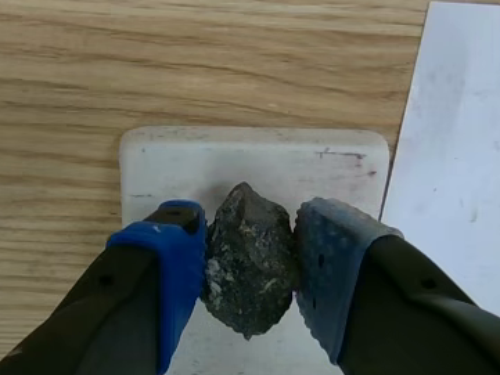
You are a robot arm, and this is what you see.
**Question:** For a two-finger grasp, how wide is the dark mineral at column 250, row 242? Tell me briefly.
**Answer:** It measures about 1.0 inches.

